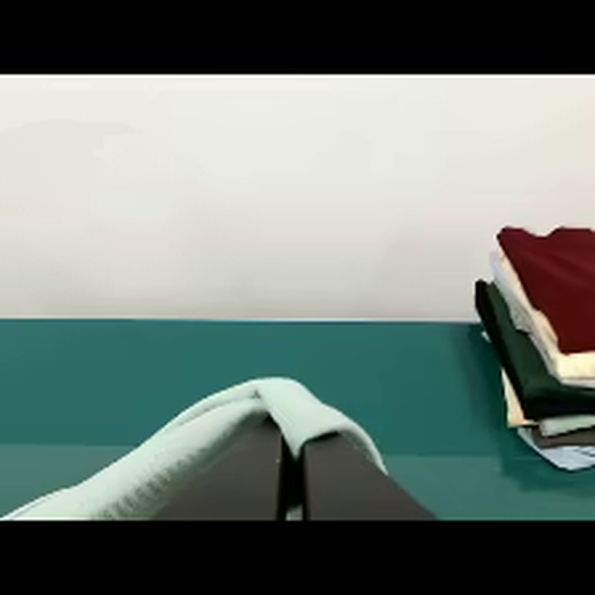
camera range to pixel (330,474) - 12.1 cm.
lens-to-pixel (256,492) distance - 11.4 cm.
nearer to lens (pixel (397,498) / pixel (336,455)) - Pixel (397,498).
